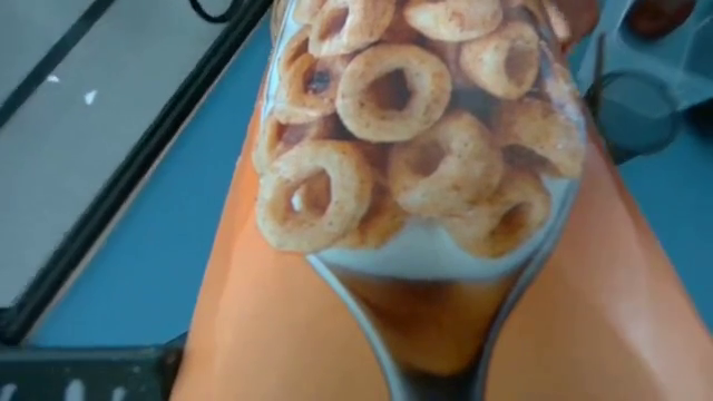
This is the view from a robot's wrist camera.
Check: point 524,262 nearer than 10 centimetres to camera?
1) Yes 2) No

1)

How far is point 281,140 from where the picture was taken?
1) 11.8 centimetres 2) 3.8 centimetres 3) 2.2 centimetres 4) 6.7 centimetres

4)

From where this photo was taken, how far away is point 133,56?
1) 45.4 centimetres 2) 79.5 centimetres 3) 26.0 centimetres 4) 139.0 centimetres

4)

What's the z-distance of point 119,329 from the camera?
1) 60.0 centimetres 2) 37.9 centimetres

2)

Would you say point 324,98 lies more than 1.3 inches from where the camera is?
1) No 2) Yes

2)

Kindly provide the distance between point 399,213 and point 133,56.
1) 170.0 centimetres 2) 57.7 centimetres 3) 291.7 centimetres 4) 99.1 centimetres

1)

